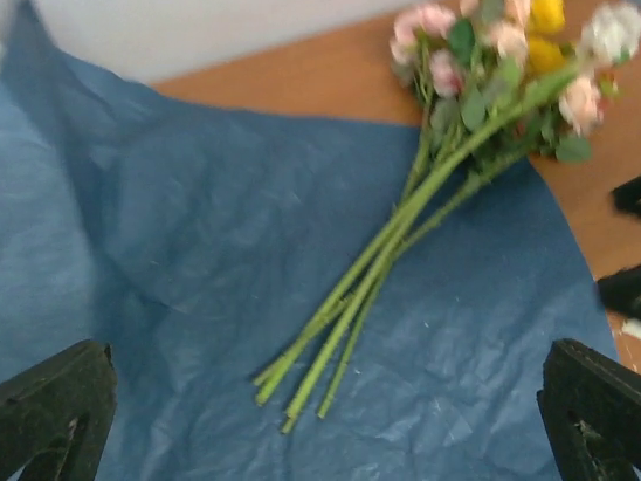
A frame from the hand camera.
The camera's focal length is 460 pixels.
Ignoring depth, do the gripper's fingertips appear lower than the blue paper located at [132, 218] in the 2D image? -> yes
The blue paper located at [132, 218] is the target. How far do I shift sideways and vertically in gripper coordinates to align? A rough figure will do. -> left by 16cm, then down by 9cm
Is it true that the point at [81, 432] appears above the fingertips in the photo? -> no
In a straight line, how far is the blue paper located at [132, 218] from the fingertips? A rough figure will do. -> 31cm
